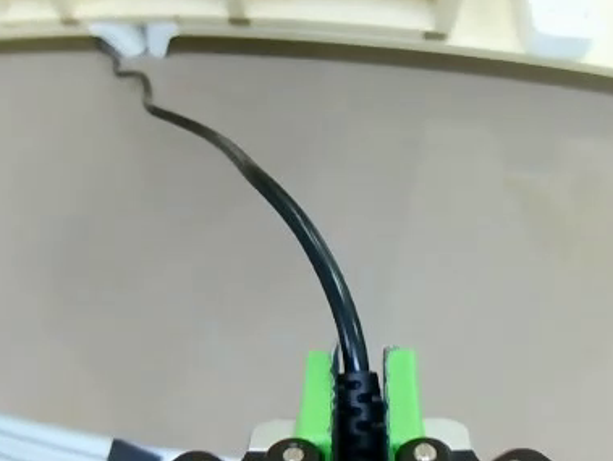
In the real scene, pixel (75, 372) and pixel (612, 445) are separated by 50.6 centimeters, point to point.
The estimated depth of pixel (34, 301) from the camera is 53.7 centimeters.
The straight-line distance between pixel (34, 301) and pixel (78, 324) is 5.6 centimeters.
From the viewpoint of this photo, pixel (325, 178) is 55.8 centimeters away.
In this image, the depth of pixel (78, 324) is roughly 52.8 centimeters.
